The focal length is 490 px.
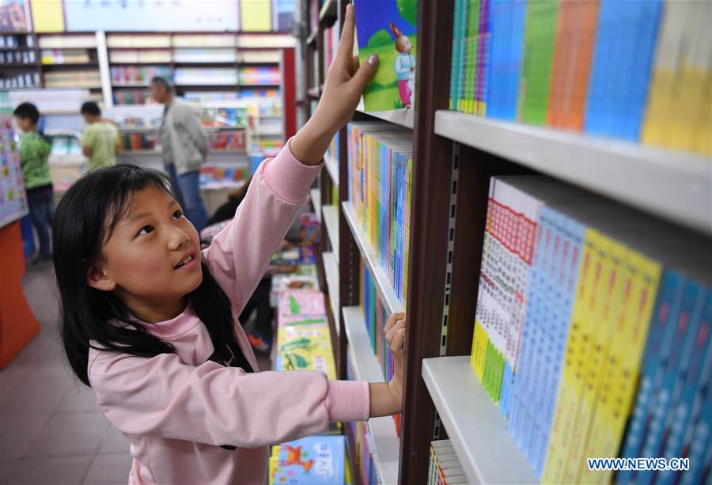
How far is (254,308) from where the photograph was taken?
11.1 feet

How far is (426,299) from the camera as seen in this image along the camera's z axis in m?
0.80

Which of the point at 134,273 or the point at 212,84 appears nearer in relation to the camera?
the point at 134,273

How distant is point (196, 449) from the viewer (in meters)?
1.03

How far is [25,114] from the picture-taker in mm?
4434

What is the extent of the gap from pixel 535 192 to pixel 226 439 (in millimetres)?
637

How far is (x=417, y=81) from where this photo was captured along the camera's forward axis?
0.73 m

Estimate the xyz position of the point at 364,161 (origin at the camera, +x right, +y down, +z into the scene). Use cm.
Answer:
(2, -23, 136)

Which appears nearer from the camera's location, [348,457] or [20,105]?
[348,457]

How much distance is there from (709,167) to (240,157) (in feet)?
19.4

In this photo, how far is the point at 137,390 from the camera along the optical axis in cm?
88

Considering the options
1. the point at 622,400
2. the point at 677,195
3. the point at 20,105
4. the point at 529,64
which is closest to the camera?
the point at 677,195

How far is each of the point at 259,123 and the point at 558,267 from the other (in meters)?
7.32

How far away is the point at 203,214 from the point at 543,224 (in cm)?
501

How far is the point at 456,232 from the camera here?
77cm

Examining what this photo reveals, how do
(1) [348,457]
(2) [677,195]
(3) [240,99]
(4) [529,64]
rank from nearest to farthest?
1. (2) [677,195]
2. (4) [529,64]
3. (1) [348,457]
4. (3) [240,99]

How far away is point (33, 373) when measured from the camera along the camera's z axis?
3.02 meters

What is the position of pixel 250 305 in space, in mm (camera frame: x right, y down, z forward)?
(-678, 406, 3141)

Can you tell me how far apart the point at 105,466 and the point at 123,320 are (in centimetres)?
168

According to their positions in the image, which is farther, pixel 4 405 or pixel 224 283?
pixel 4 405

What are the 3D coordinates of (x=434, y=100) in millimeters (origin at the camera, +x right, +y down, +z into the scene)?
(115, -206, 714)

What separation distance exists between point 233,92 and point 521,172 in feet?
28.6

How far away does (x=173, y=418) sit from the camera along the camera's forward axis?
84 centimetres
